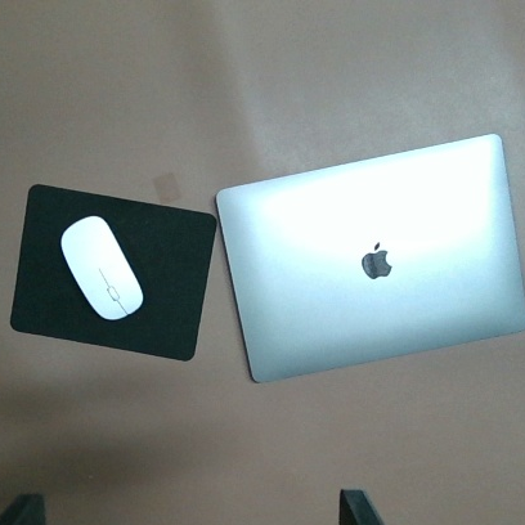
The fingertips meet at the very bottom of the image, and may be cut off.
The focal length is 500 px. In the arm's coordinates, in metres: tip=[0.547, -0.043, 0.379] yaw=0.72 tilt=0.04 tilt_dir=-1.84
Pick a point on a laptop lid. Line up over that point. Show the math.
Laptop lid: pixel (378, 257)
Spot straight below the gripper: (230, 332)
Error right in the image ≈ 0.159 m
Error up in the image ≈ 0.077 m
Image right, in the arm's axes = (cos(yaw), sin(yaw)) = (cos(0.72), sin(0.72)) = (0.752, 0.659)
Image up, in the arm's axes = (-sin(yaw), cos(yaw)) = (-0.659, 0.752)
Move = error right × image right + error up × image up = 0.159 × (0.752, 0.659) + 0.077 × (-0.659, 0.752) = (0.069, 0.163) m
Goal = tip + move = (0.547, -0.043) + (0.069, 0.163) = (0.616, 0.120) m
Distance to move = √(0.069² + 0.163²) = 0.177 m
Already lined up (within 0.02 m)? 0.177 ≥ 0.02, so no
